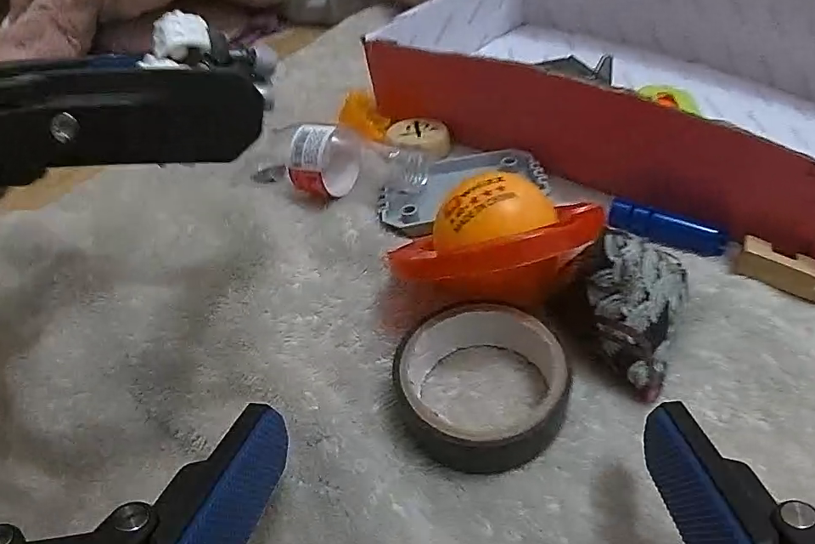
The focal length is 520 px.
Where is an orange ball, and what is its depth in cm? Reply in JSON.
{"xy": [497, 204], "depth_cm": 14.8}
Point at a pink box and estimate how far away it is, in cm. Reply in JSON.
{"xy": [780, 81], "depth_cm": 27.7}
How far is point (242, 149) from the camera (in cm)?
9.6
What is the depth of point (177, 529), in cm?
6.6
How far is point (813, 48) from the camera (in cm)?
24.8
